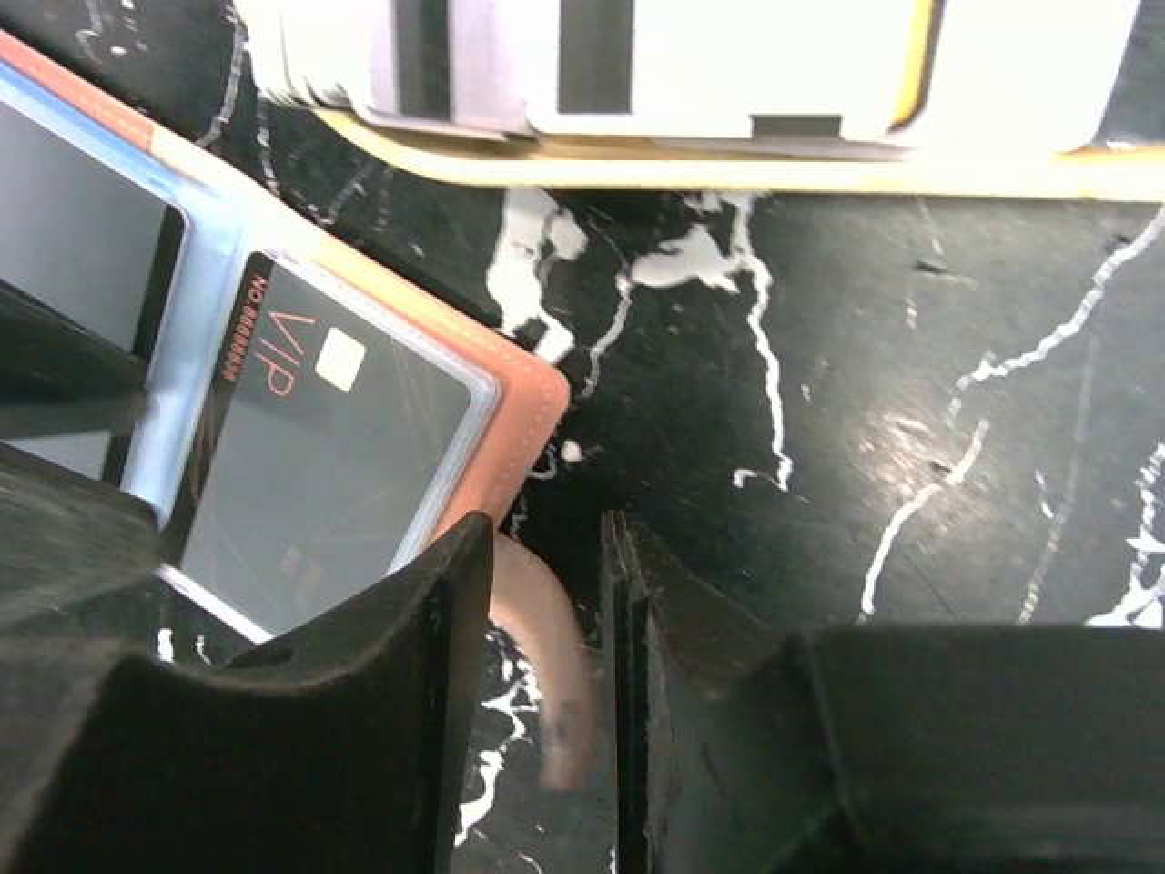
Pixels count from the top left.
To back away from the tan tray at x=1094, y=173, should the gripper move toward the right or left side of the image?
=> Left.
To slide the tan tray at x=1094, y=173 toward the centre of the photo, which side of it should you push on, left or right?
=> Right.
